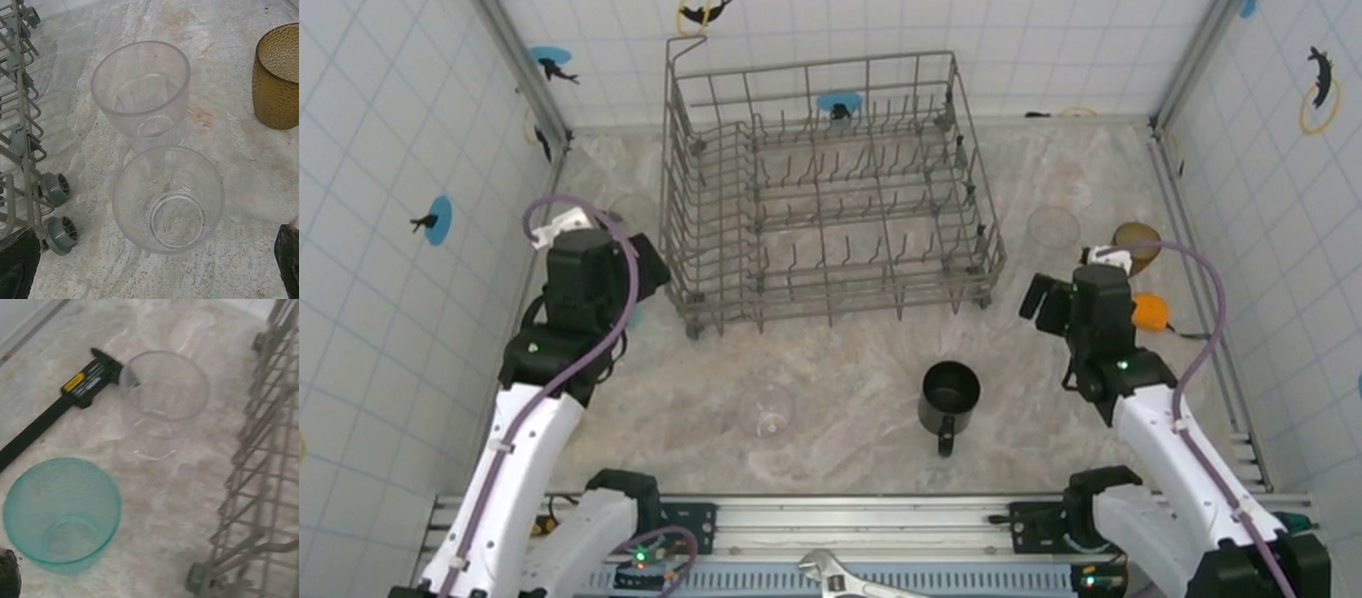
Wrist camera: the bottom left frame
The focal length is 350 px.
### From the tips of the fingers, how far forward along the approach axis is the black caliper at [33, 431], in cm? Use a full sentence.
Only counting the approach direction, the black caliper at [33, 431] is forward of the fingertip plane by 25.8 cm.

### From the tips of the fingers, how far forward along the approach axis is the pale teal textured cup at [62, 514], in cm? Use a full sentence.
Only counting the approach direction, the pale teal textured cup at [62, 514] is forward of the fingertip plane by 18.9 cm.

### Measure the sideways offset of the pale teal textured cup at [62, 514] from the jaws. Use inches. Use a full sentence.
Centering the tool tip on the pale teal textured cup at [62, 514] calls for a sideways translation of 4.5 in left.

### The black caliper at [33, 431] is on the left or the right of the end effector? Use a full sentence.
To center on the black caliper at [33, 431], the arm must translate left.

